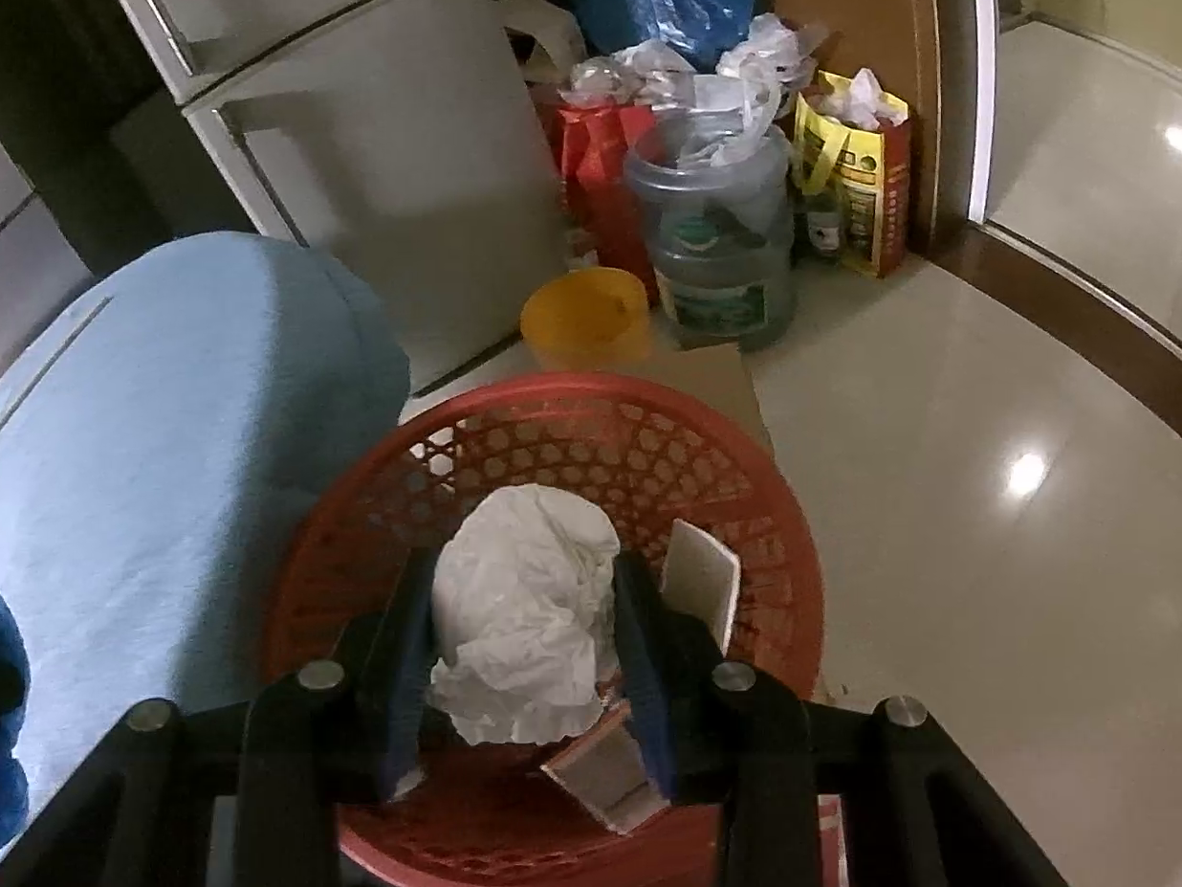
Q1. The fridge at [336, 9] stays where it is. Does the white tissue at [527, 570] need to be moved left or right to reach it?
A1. left

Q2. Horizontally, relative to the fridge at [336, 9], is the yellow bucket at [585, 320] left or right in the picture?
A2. right

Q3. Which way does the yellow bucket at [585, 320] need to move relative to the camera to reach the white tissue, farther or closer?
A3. closer

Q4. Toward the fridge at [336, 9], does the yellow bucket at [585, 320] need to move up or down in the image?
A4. up

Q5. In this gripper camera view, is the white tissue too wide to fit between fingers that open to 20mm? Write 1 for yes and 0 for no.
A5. 1

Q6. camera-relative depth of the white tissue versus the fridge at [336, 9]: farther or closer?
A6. closer

